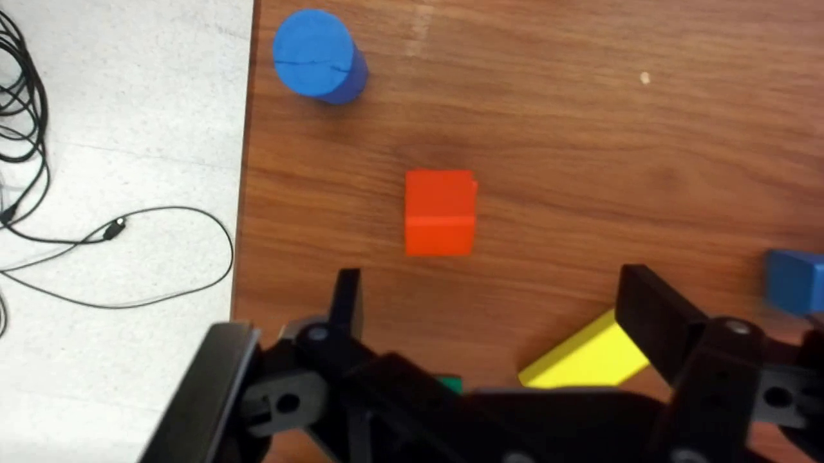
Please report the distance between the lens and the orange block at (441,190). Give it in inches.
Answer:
~8.6 in
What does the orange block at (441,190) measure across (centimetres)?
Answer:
~3.2 cm
